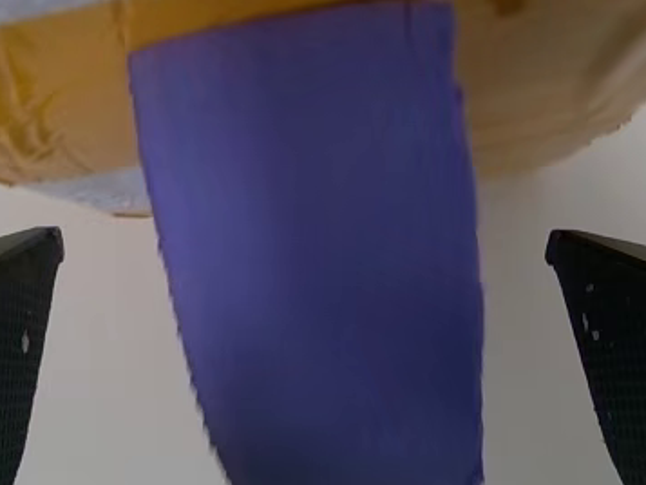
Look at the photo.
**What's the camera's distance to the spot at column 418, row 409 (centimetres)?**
7.8 cm

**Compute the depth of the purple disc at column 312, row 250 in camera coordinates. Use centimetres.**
7.0 cm

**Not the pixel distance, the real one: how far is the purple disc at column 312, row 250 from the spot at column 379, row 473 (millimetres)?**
27 mm

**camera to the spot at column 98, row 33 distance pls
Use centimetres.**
6.5 cm

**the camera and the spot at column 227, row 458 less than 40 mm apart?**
no

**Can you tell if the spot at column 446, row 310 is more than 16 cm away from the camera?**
no

